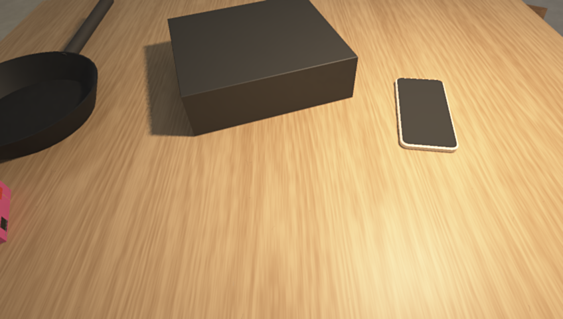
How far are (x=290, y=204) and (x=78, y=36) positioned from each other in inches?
20.34

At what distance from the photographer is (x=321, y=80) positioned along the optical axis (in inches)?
19.05

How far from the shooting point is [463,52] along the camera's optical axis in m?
0.59

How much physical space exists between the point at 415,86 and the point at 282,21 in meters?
0.24

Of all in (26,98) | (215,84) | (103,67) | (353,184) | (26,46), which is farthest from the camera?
(26,46)

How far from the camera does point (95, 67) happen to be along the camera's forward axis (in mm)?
543

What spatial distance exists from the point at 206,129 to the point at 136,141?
0.352 ft

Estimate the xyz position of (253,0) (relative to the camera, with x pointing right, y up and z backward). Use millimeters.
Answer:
(-67, 378, -781)

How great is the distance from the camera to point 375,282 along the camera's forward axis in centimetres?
33.5

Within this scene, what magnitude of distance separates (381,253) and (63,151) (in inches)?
18.19

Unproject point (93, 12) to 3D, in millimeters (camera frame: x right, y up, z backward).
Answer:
(-364, 285, -635)

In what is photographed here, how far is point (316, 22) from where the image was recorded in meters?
0.54

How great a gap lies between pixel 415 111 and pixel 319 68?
0.519 ft

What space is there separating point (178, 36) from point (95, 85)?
0.15 metres

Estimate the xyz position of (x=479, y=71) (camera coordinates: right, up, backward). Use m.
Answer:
(0.334, 0.149, -0.555)

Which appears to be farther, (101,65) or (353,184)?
(101,65)

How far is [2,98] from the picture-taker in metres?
0.57

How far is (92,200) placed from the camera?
16.61 inches

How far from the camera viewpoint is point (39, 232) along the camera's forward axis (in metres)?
0.40

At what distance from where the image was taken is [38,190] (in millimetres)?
437

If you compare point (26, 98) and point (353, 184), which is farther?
point (26, 98)

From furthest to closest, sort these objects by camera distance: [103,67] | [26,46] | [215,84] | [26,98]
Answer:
1. [26,46]
2. [103,67]
3. [26,98]
4. [215,84]
